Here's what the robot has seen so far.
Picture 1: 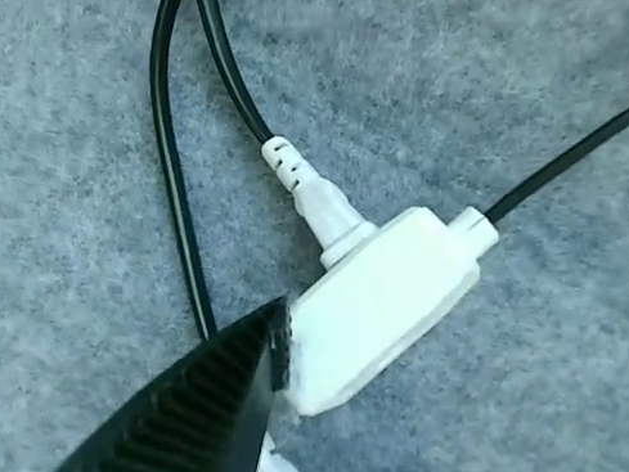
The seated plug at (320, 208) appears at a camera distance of 6.0 in.
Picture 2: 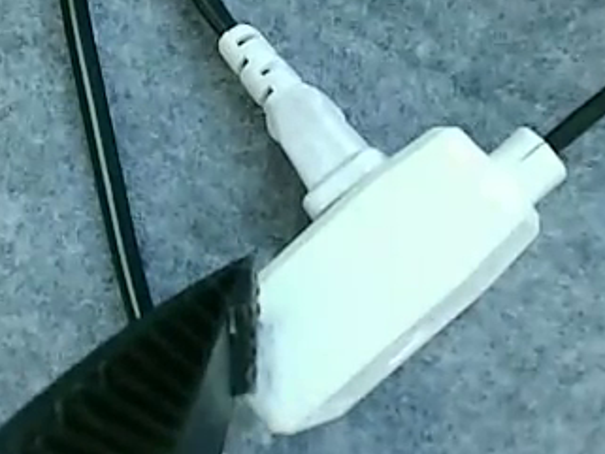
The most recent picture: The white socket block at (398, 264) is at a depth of 5.2 in.
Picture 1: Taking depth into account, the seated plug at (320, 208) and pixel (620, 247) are 3.1 in apart.
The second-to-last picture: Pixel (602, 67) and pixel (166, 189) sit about 5.1 in from each other.
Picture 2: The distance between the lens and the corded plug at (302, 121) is 6.0 in.
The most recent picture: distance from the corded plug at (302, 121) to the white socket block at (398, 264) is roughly 1.4 in
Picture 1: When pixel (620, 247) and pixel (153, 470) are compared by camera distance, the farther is pixel (620, 247).
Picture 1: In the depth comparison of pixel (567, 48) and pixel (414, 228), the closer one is pixel (414, 228).
